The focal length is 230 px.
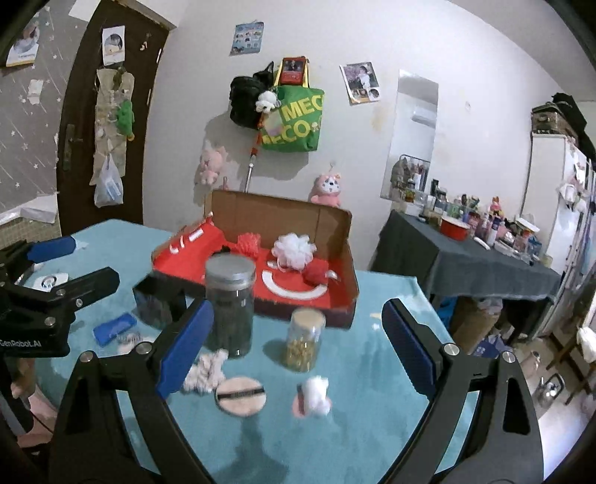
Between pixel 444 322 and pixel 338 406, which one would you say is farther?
pixel 444 322

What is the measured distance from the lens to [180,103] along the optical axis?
4.215 ft

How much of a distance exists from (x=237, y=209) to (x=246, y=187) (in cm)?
80.7

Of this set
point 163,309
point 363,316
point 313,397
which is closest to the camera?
point 313,397

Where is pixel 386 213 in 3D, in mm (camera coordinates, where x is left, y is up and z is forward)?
(-573, 155, 1384)

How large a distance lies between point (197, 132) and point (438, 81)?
65.84 inches

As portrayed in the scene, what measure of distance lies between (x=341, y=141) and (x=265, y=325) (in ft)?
4.011

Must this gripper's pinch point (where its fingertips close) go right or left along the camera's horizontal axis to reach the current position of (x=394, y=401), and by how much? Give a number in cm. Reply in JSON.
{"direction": "right", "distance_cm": 12.1}

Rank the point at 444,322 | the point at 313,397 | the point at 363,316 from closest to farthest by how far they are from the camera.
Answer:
the point at 313,397, the point at 363,316, the point at 444,322

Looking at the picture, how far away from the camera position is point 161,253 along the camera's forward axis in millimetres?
370

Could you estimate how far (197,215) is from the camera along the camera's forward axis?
1.542 metres

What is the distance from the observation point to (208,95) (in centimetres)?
125.6

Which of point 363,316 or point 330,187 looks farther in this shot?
point 330,187

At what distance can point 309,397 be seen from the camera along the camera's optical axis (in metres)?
0.204

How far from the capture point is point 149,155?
1.433 meters

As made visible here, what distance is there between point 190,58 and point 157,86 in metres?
0.341

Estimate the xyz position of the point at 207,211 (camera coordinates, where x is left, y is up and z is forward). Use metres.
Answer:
(0.227, 0.066, 0.556)

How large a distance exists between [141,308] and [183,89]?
64.27 inches

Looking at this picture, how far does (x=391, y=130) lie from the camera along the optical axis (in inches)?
47.80

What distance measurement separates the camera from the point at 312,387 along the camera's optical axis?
216 millimetres

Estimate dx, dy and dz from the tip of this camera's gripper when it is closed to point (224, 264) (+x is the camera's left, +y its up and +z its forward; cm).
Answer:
(7.9, 0.8, 11.2)

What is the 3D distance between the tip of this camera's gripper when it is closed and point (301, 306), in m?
0.209

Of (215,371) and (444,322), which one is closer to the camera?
(215,371)

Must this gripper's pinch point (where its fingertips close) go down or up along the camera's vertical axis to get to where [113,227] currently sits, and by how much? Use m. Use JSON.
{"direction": "up", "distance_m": 0.068}

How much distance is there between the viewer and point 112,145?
1.030 meters

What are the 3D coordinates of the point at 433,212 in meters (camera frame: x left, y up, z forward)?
(-0.769, 0.143, 1.125)

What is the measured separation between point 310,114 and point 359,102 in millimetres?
373
